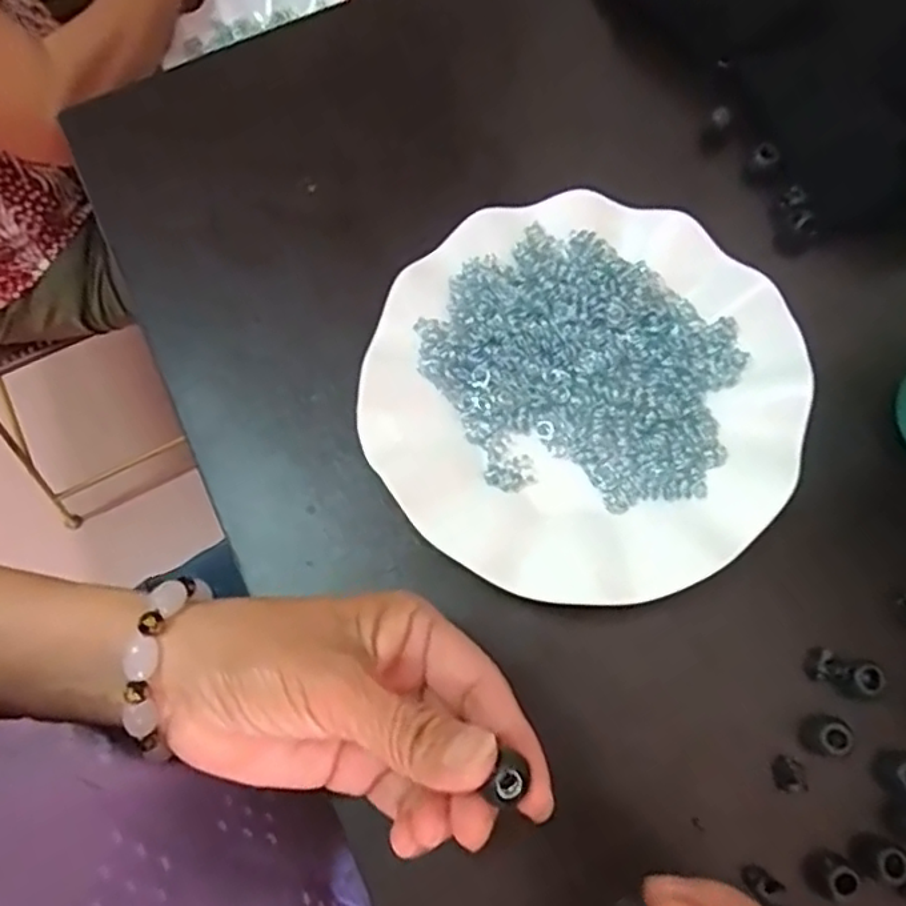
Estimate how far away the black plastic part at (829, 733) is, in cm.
29.2
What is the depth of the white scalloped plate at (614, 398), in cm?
32.7
